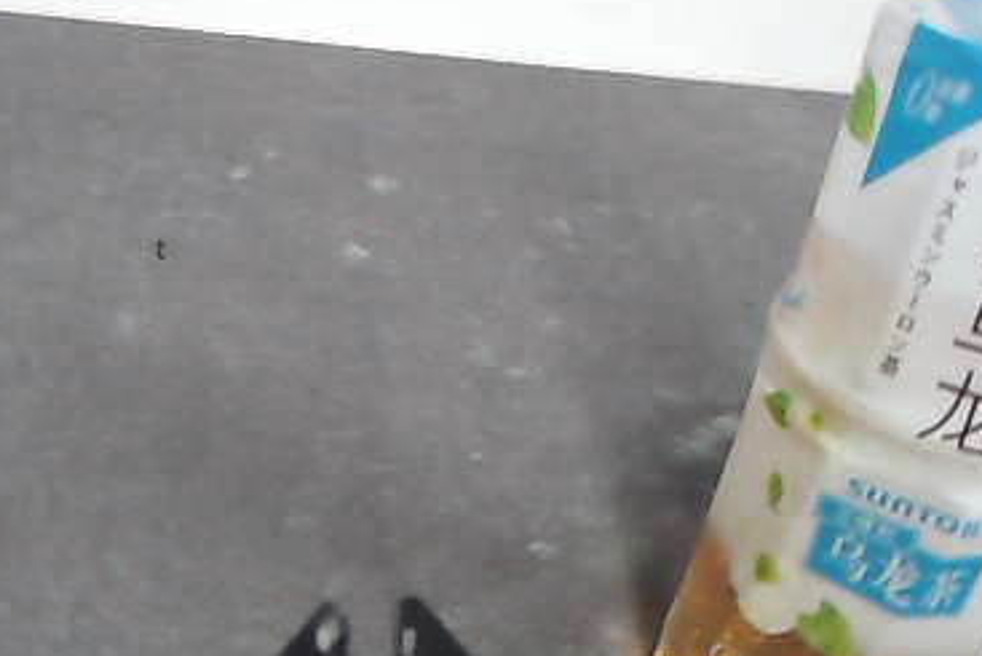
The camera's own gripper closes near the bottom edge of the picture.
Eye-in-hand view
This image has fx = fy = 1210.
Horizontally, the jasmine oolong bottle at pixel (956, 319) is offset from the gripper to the right.
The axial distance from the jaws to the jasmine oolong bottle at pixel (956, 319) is 86 mm.
